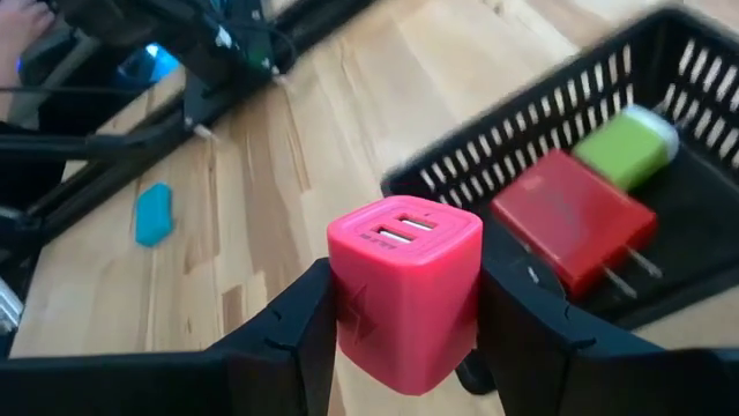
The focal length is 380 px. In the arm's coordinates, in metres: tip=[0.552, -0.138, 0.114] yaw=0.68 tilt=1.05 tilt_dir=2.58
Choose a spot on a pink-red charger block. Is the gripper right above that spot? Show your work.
Pink-red charger block: at (403, 283)
Going straight down, the gripper lands at: (414, 274)
Gap right in the image ≈ 0.008 m (as if seen from straight overhead; perspective puts the point's pixel left of the landing spot)
Gap up in the image ≈ -0.013 m
Image right, in the arm's axes = (cos(yaw), sin(yaw)) = (cos(0.68), sin(0.68)) = (0.778, 0.629)
Image up, in the arm's axes = (-sin(yaw), cos(yaw)) = (-0.629, 0.778)
Move = gap right · image right + gap up · image up = 0.008 · (0.778, 0.629) + (-0.013) · (-0.629, 0.778) = (0.014, -0.005) m
New position = tip + move = (0.552, -0.138) + (0.014, -0.005) = (0.566, -0.143) m
Distance to move = √(0.014² + (-0.005)²) = 0.015 m
Lined up (within 0.02 m)? 0.015 < 0.02, so yes
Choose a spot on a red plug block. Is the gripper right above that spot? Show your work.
Red plug block: at (568, 220)
Going straight down, the gripper lands at: (414, 274)
Gap right in the image ≈ 0.045 m
Gap up in the image ≈ 0.045 m
Image right, in the arm's axes = (cos(yaw), sin(yaw)) = (cos(0.68), sin(0.68)) = (0.778, 0.629)
Image up, in the arm's axes = (-sin(yaw), cos(yaw)) = (-0.629, 0.778)
Move = gap right · image right + gap up · image up = 0.045 · (0.778, 0.629) + 0.045 · (-0.629, 0.778) = (0.007, 0.063) m
New position = tip + move = (0.552, -0.138) + (0.007, 0.063) = (0.559, -0.075) m
Distance to move = √(0.007² + 0.063²) = 0.063 m
Lined up (within 0.02 m)? 0.063 ≥ 0.02, so no
